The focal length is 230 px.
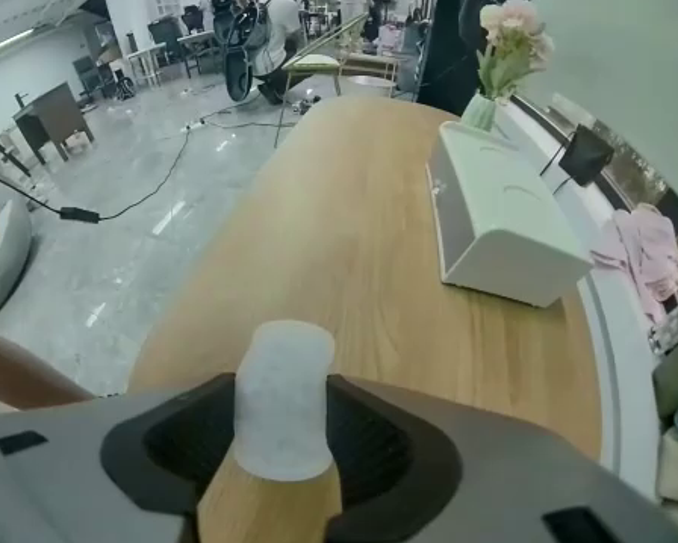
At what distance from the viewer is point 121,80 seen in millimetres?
2184

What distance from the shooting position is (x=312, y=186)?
0.32 metres

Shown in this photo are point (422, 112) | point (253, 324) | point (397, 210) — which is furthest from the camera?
point (422, 112)

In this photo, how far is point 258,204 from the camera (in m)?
0.28

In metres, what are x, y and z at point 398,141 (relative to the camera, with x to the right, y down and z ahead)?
(0.132, -0.264, 0.439)

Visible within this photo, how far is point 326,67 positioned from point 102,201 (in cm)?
156.9

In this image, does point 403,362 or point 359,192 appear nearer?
point 403,362

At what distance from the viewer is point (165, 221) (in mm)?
862

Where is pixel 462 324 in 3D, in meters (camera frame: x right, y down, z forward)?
(0.125, 0.052, 0.224)

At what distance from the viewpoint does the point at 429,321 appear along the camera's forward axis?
221 mm

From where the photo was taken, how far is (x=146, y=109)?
1.83m

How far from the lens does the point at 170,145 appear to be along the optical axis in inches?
49.91

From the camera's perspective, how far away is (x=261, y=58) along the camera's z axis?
1.36 meters

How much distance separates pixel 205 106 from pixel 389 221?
2.57m

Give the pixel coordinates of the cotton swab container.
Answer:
(283, 401)

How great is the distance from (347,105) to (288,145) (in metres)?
0.31

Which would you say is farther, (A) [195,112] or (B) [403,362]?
(A) [195,112]

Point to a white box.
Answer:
[506, 235]

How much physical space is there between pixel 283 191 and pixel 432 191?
0.22 meters
